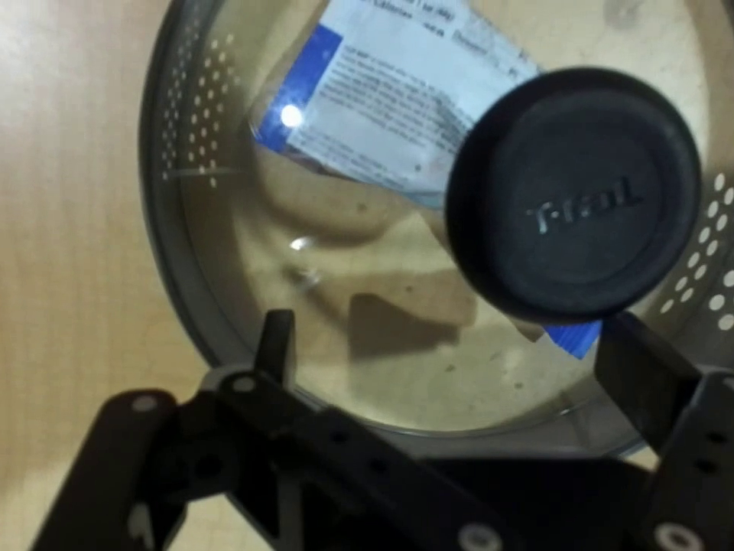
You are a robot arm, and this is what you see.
- real distance the blue-and-white packet near (x=379, y=99) to the point at (x=222, y=43): 5 cm
- viewer distance to the blue-and-white packet near (x=379, y=99): 17 cm
- estimated 3D distance, the point at (x=703, y=497) to the point at (x=174, y=167): 16 cm
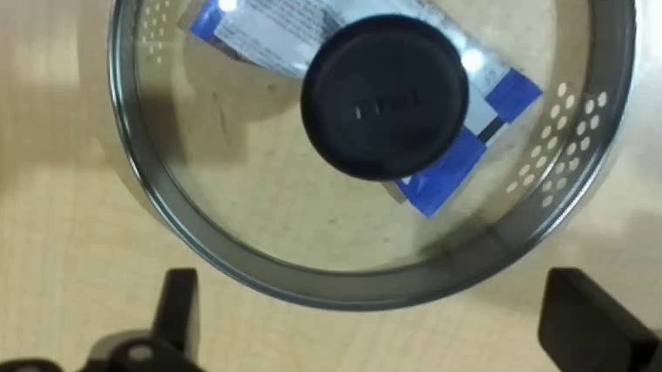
- real distance the blue-and-white packet near (x=278, y=14) to the black knob near (x=386, y=95): 8 cm
- viewer distance to the blue-and-white packet near (x=278, y=14): 26 cm
- estimated 3D distance, the point at (x=334, y=144) to the point at (x=653, y=81): 16 cm
